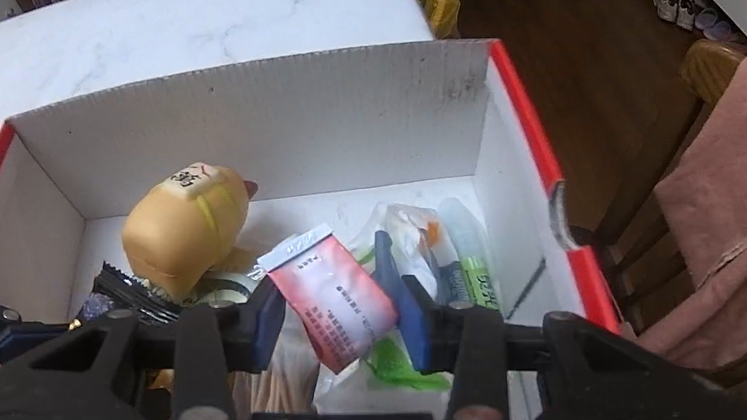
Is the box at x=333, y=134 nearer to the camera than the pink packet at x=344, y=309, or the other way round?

The pink packet

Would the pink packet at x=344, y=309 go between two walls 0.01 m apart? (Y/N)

N

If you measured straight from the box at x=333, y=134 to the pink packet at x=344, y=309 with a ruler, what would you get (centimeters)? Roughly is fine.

14 cm

